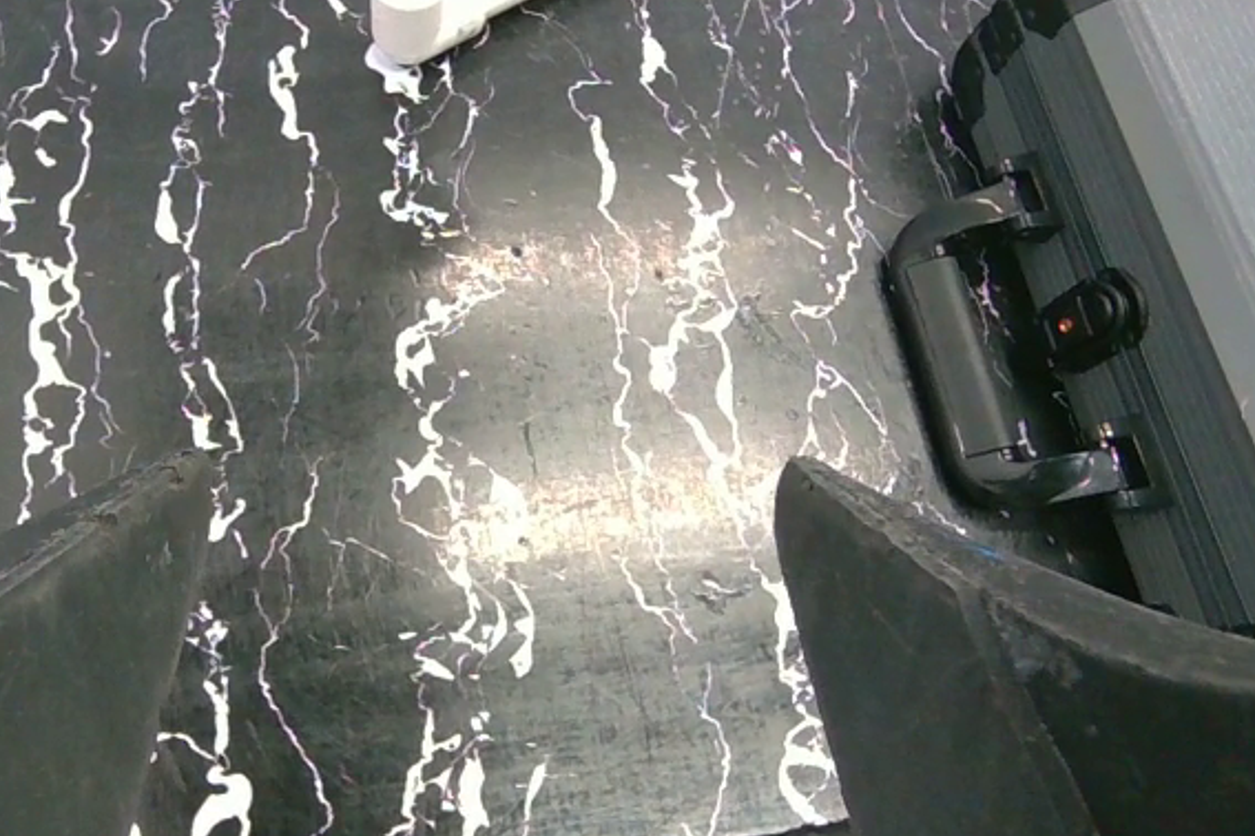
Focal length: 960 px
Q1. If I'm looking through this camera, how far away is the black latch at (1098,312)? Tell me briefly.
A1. The estimated depth of the black latch at (1098,312) from the camera is 0.371 meters.

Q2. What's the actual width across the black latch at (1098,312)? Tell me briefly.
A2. Edge to edge, the black latch at (1098,312) spans 0.040 meters.

